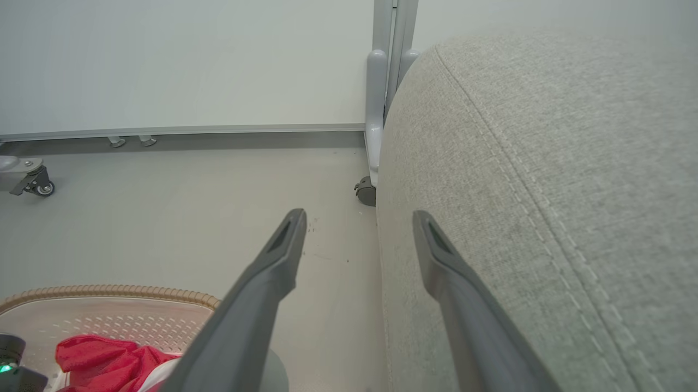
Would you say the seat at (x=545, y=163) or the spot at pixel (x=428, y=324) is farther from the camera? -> spot at pixel (x=428, y=324)
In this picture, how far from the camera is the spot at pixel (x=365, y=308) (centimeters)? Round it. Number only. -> 40
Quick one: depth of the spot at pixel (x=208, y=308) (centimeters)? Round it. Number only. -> 26
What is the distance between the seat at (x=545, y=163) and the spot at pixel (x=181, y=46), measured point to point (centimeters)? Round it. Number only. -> 62
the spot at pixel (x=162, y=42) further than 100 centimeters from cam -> nope
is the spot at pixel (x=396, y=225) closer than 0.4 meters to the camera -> yep
